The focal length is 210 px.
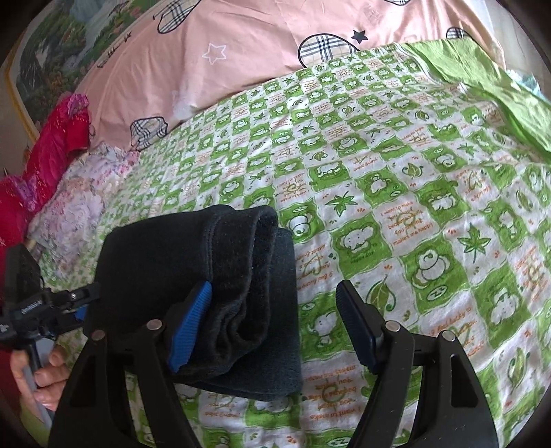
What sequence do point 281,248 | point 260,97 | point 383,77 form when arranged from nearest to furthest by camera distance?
point 281,248 → point 383,77 → point 260,97

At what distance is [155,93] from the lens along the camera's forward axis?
428mm

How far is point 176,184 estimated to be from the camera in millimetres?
346

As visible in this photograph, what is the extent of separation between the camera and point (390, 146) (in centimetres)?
19.4

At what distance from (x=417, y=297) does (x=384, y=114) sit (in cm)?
25.7

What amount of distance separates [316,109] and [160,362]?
15.55 inches

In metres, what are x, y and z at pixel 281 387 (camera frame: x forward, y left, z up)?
(0.096, -0.005, -0.091)

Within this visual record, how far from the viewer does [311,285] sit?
14.7cm

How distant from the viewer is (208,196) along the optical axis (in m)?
0.285

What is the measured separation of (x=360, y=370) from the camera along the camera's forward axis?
94 mm

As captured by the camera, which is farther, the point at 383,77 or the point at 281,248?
the point at 383,77

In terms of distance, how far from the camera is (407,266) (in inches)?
4.56

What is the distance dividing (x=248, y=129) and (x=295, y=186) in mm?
218

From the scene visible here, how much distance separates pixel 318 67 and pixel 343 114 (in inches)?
7.87

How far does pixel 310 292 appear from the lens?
0.474 ft

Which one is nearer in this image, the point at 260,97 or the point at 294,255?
the point at 294,255

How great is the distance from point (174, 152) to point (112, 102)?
32.9cm

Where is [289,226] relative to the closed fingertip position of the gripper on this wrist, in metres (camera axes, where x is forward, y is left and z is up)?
(0.060, -0.013, 0.037)

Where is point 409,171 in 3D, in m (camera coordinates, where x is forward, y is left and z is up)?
(0.161, -0.126, 0.051)

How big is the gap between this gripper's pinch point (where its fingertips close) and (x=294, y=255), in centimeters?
4.6

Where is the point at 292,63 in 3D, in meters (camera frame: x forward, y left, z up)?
(0.390, -0.044, 0.387)

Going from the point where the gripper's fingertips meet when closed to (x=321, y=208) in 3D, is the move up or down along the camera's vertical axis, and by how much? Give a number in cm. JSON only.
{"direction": "up", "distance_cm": 5.3}

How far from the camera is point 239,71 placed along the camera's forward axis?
39.6cm

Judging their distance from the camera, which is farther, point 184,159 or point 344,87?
point 184,159

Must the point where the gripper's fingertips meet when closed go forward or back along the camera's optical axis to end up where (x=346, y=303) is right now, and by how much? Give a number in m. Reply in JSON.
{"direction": "back", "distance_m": 0.037}

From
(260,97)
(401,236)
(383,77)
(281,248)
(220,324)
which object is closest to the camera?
(220,324)

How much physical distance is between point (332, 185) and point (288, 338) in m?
0.144
